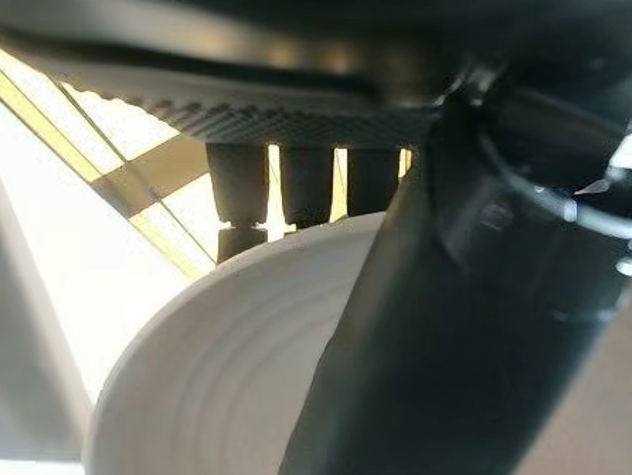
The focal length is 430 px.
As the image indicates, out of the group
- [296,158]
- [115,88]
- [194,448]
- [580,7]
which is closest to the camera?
[580,7]

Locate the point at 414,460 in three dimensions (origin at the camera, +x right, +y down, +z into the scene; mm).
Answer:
(16, 36, 65)

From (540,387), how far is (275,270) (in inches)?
2.80

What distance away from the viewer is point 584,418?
13.0 cm

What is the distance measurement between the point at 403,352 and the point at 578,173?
0.036 meters

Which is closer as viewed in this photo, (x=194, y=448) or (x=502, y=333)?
(x=502, y=333)

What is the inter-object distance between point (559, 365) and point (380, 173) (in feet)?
0.220

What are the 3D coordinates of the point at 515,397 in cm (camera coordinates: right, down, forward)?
(2.8, 2.3, 5.7)

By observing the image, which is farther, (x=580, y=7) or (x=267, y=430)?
(x=267, y=430)

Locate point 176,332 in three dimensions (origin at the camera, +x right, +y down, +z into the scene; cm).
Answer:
(-3.8, 2.6, 12.2)

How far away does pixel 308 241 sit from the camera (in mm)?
106

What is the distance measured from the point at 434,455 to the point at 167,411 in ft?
0.330

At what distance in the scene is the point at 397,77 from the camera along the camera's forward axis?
0.181ft

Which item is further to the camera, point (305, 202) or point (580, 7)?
point (305, 202)

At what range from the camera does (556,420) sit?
0.441 feet

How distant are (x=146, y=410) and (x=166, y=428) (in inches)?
0.48

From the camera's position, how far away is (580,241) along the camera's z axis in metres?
0.051

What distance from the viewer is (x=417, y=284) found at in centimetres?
5.9

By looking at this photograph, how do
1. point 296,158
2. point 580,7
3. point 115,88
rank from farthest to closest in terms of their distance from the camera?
point 296,158 > point 115,88 > point 580,7

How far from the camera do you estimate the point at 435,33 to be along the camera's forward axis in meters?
0.050

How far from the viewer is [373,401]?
0.218 ft

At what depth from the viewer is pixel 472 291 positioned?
55 mm

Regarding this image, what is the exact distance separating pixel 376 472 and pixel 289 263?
0.056 meters
